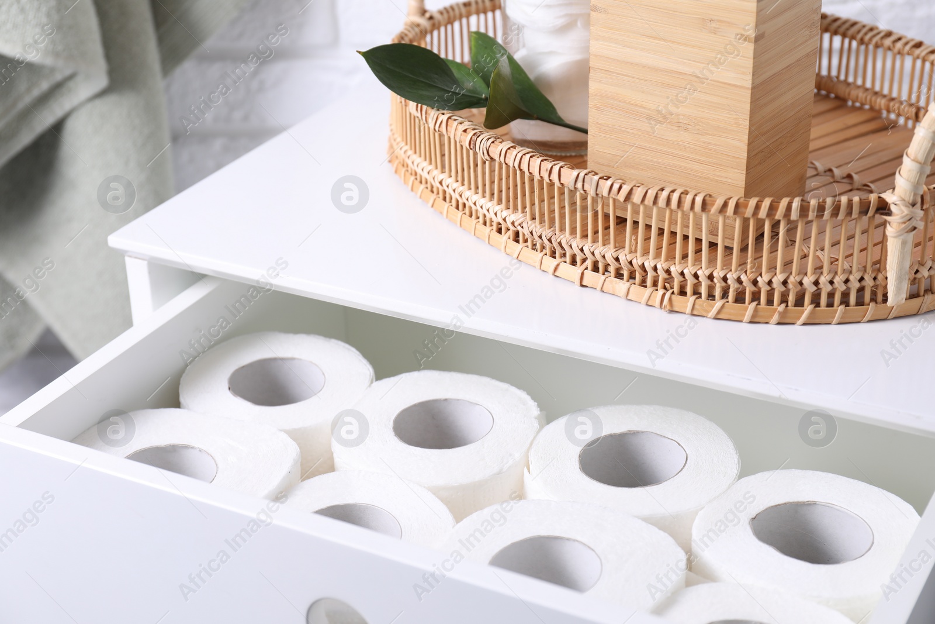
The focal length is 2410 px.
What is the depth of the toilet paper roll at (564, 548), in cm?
103.9
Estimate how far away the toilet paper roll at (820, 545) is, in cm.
104.8
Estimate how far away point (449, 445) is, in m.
1.11
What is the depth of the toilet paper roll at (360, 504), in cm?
107.2
